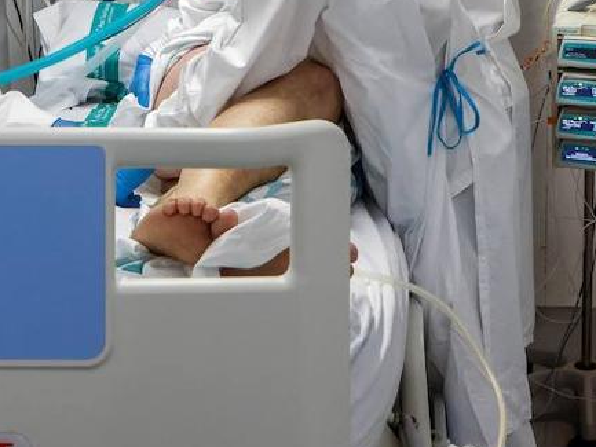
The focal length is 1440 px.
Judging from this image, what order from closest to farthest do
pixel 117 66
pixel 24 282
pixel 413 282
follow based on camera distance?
pixel 24 282
pixel 413 282
pixel 117 66

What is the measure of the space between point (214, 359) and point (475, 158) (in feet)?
3.08

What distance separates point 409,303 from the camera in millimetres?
2019

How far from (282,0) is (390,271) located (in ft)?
1.42

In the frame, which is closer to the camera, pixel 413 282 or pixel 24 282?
pixel 24 282

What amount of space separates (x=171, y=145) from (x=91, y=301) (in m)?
0.17

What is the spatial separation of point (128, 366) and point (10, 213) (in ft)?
0.63

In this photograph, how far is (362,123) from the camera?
7.32 feet

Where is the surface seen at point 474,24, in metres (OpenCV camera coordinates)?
(0.30, -0.34, 2.43)

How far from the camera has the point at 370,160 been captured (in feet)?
7.40

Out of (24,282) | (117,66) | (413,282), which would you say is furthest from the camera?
(117,66)

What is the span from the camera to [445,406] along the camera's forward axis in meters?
2.23

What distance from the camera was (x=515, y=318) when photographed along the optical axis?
2285mm

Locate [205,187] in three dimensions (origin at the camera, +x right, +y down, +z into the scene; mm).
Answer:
(-130, -51, 2029)

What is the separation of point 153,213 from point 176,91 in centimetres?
50

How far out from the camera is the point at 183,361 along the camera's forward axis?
1452 millimetres

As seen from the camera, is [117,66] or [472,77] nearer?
[472,77]

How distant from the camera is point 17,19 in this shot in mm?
4167

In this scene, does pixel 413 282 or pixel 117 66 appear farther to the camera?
pixel 117 66

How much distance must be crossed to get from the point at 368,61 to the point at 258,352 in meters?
0.84

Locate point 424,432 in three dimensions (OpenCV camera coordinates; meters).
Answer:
(0.17, 0.27, 1.91)

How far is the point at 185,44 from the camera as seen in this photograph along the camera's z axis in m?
2.50

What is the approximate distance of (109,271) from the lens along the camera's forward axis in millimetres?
1434
